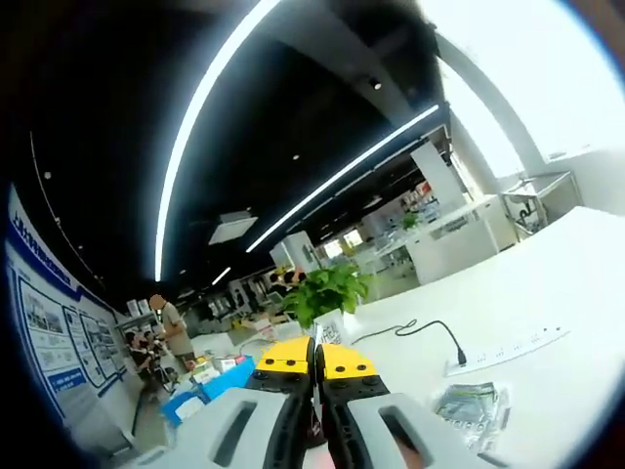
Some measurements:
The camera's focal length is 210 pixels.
### Where along the depth axis is the point at 395,199, counting from the camera?
The z-distance from the camera to the point at 395,199 is 5.30 metres.

### Estimate the distance that separates the point at 411,87 and the point at 395,199.
The estimated distance from the point at 395,199 to the point at 411,87 is 3.35 metres.

### What's the spatial distance between the point at 389,121 and the point at 272,165?
The segment joining the point at 389,121 and the point at 272,165 has a length of 2.03 metres.

